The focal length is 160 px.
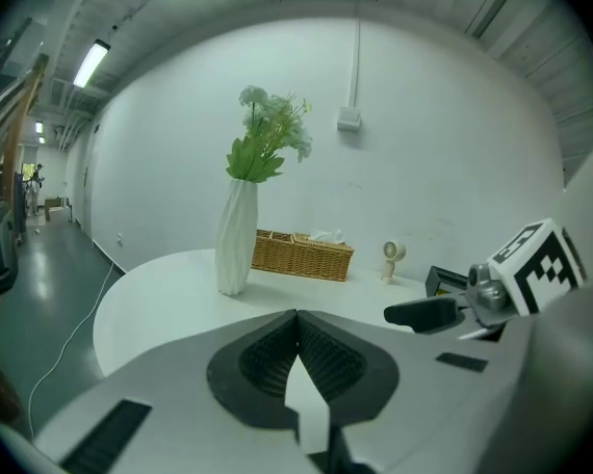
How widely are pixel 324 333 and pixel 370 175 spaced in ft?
2.038

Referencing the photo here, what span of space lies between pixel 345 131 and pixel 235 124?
522mm

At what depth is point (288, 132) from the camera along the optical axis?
0.637 ft

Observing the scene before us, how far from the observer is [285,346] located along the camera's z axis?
0.291ft

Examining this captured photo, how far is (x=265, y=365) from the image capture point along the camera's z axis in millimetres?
70

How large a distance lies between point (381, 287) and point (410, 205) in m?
0.352

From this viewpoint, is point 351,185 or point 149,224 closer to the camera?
point 351,185

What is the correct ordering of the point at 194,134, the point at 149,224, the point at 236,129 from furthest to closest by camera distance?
1. the point at 149,224
2. the point at 194,134
3. the point at 236,129

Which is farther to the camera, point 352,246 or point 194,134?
point 194,134

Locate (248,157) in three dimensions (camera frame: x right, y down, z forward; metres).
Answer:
(-0.075, -0.124, 0.221)

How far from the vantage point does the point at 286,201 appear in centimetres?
63.2

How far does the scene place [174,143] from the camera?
0.733 meters

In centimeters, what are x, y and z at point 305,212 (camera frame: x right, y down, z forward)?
(3.6, -9.8, 62.3)

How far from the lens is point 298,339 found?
100mm

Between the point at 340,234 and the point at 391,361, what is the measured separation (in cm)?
45.9

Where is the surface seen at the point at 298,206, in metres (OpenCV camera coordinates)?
(0.006, -0.124, 0.626)

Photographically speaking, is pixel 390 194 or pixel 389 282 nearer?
pixel 389 282

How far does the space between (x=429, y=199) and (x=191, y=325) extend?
2.643 feet

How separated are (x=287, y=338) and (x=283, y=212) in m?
0.576

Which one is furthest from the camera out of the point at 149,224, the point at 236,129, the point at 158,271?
the point at 149,224

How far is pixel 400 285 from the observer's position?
47.4 cm

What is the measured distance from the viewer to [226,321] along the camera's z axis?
206 millimetres

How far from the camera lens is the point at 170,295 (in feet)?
0.712
